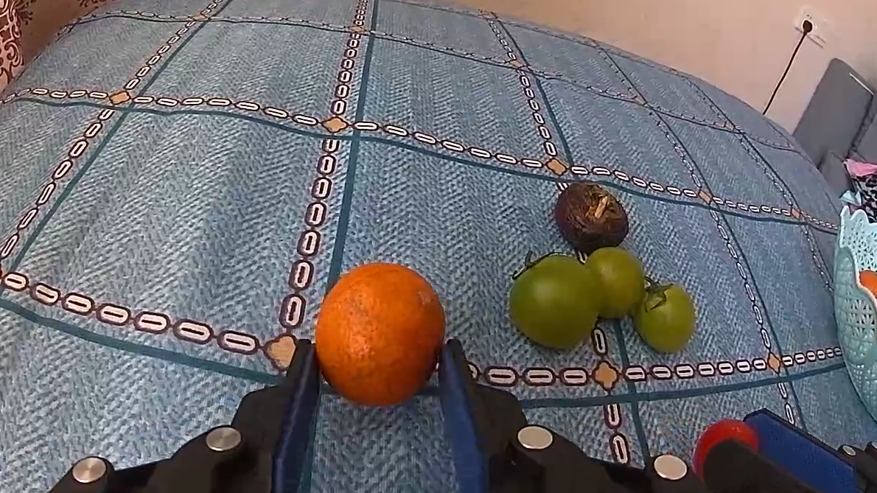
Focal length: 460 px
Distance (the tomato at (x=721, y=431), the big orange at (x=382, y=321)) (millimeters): 119
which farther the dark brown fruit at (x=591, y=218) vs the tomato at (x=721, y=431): dark brown fruit
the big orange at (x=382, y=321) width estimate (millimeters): 32
